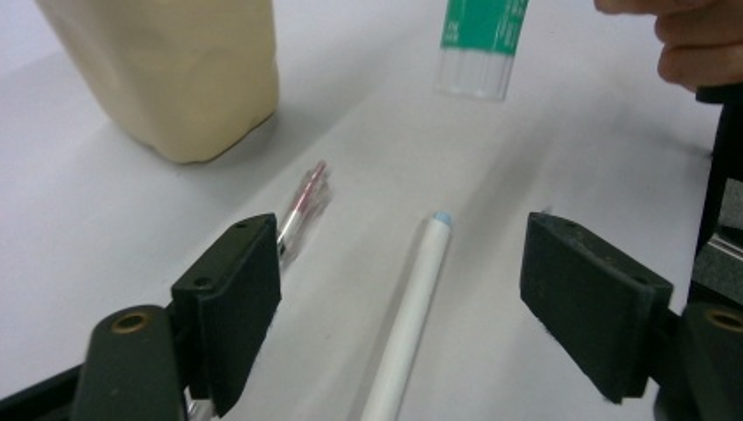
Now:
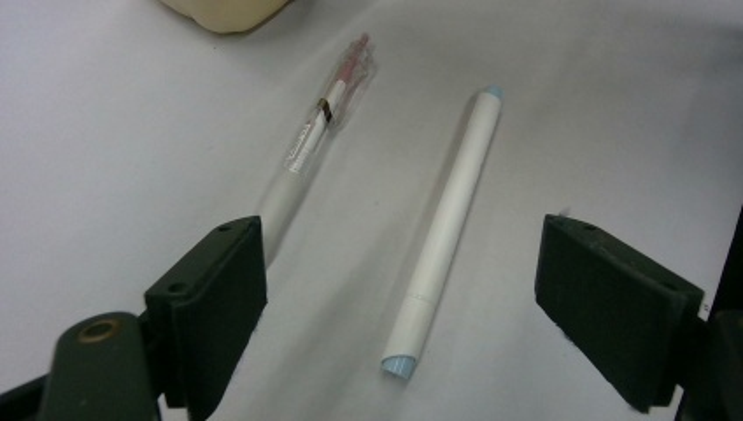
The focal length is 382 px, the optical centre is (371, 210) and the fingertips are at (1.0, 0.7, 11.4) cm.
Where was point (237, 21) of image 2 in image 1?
[199, 150]
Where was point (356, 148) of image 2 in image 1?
[309, 278]
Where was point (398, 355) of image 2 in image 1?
out of view
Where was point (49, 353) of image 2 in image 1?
out of view
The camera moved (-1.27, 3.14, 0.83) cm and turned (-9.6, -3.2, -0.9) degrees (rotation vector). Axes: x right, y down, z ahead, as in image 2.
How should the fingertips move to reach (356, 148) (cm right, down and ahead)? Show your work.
Same point in image 1: (309, 278)
Lens distortion: small
Corrected for the turn = (309, 278) rotated by (9.6, 3.2, 0.9) degrees = (331, 212)
Disparity in y = 212 - 148 = 64 px
Pixels from centre = 212 - 210 = 2 px
Depth = (focal length * move down - pixels from centre * move ahead) / disparity = (382 * 3.14 - 2 * 0.83) / 64 = (1199.48 - 1.66) / 64 = 1197.82 / 64 = 18.7 cm
Right of the camera = (x - centre x) * depth / focal length = (356 - 371) * 18.7 / 382 = -0.7 cm
Down from the camera = (y - centre y) * depth / focal length = (148 - 210) * 18.7 / 382 = -3.0 cm
Offset = (right, down, depth) - fingertips = (-0.7, -3.0, 18.7) - (1.0, 0.7, 11.4) = (-1.7, -3.7, 7.3) cm
Between the fingers? no
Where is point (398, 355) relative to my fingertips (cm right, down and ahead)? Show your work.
Same point in image 1: out of view, so can't triangulate
Depth: about 13.7 cm
Right of the camera = (x - centre x) * depth / focal length = (398 - 371) * 13.7 / 382 = 1.0 cm
Down from the camera = (y - centre y) * depth / focal length = (355 - 210) * 13.7 / 382 = 5.2 cm
Offset = (right, down, depth) - fingertips = (1.0, 5.2, 13.7) - (1.0, 0.7, 11.4) = (0.0, 4.5, 2.3) cm
Between the fingers? no
